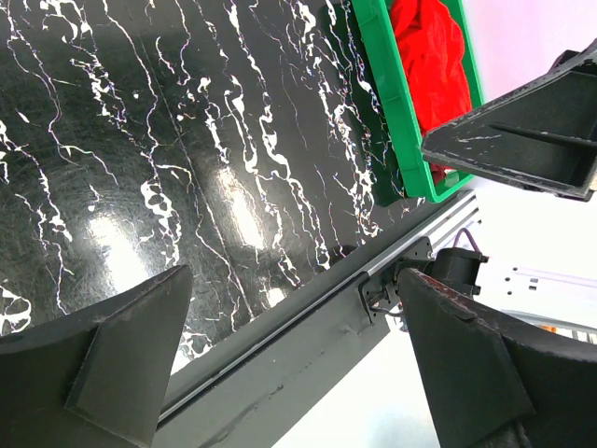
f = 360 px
Range to the spot at pixel x=201, y=143? A rough figure will do.
Answer:
42 cm
Looking at this photo, is the spot at pixel x=288, y=17 farther from the camera than the spot at pixel x=537, y=182? True or false?
Answer:
true
What's the z-distance of the spot at pixel x=125, y=28 from the camera? A rough figure will do.
Answer:
37 cm
